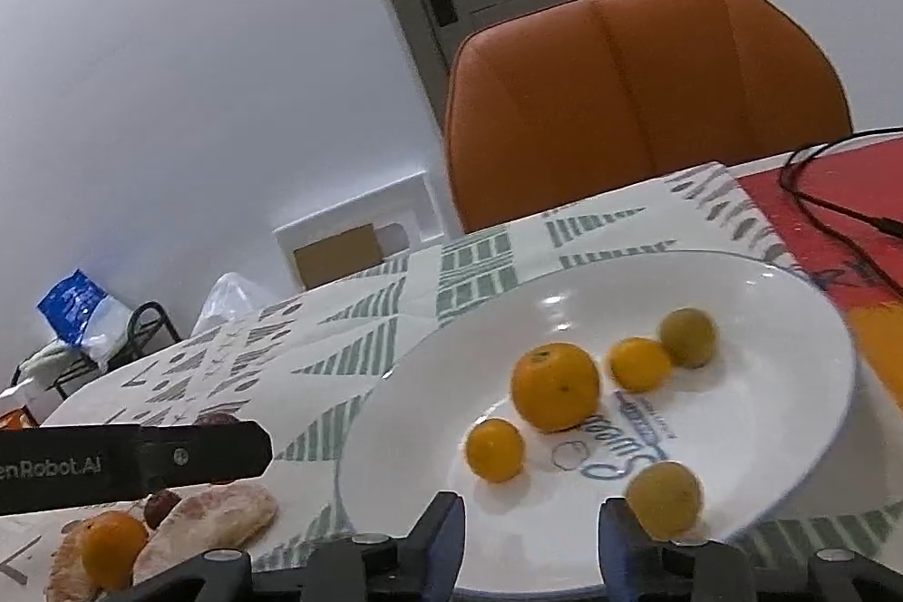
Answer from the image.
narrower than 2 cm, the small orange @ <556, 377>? no
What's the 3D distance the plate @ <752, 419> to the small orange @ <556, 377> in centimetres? 8.1 cm
